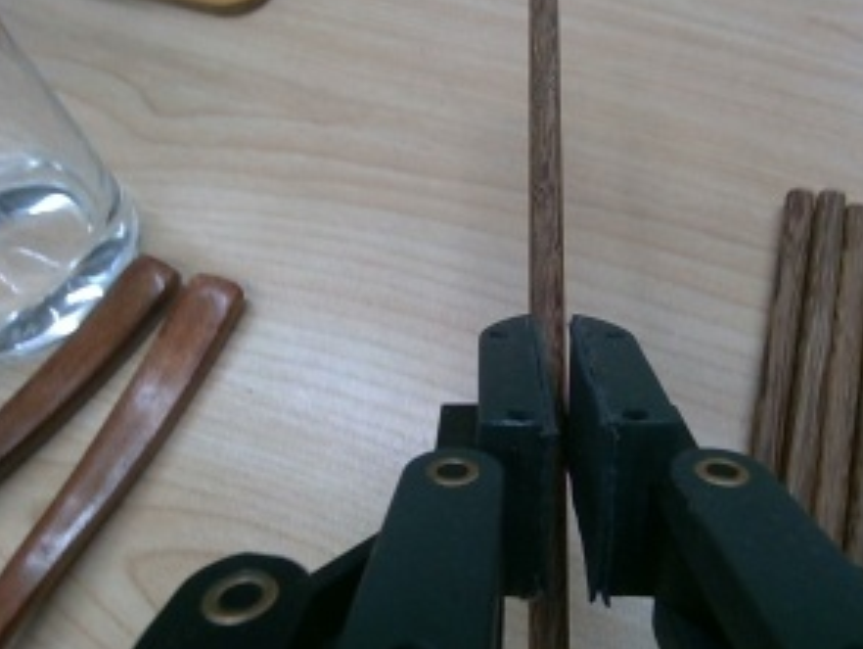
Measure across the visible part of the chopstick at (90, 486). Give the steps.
Actual size ≈ 1.3 cm
Edges: (70, 473), (117, 503)
Apparent size = √((117 − 70)² + (503 − 473)²) = 56 px
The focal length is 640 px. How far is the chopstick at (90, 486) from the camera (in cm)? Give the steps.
Distance from the camera = focal length × actual size / apparent size = 640 × 1.3 / 56 = 14.9 cm
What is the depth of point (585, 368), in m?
0.09
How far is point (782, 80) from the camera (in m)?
0.20
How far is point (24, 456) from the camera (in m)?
0.15
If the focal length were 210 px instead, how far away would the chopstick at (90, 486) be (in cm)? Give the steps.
Distance from the camera = focal length × actual size / apparent size = 210 × 1.3 / 56 = 4.9 cm
